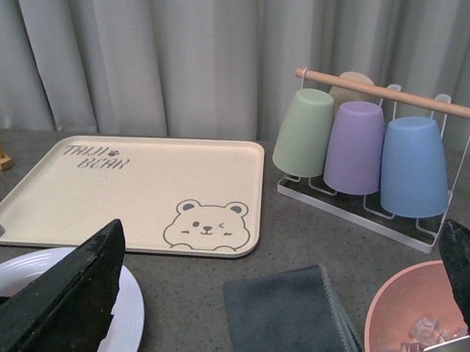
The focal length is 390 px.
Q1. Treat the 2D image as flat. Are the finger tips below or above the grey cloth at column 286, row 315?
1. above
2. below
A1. 1.

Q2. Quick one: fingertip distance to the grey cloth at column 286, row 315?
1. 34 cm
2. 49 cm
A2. 1.

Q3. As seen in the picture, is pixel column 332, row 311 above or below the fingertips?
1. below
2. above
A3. 1.

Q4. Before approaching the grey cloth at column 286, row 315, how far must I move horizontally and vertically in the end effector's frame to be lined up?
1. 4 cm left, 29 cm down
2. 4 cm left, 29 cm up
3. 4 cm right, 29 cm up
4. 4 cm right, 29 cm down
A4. 4.

